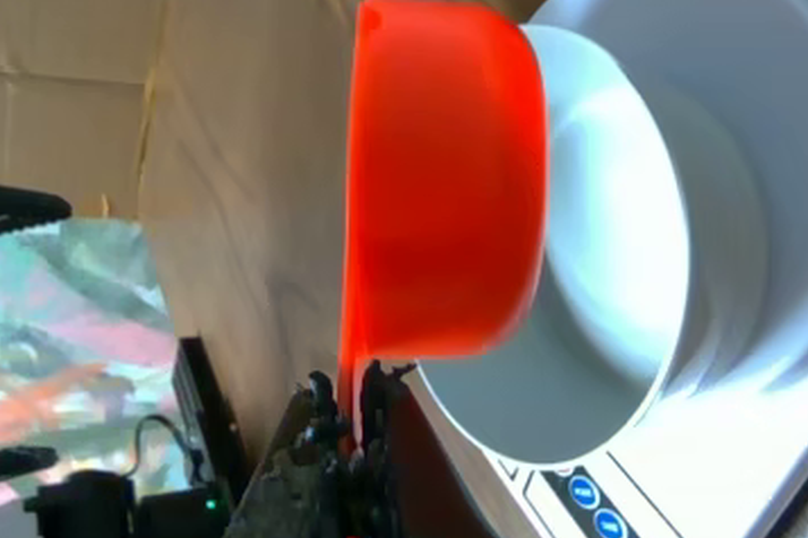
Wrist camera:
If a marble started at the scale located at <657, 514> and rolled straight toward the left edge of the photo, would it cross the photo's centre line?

yes

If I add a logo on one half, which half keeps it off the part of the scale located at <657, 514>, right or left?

left

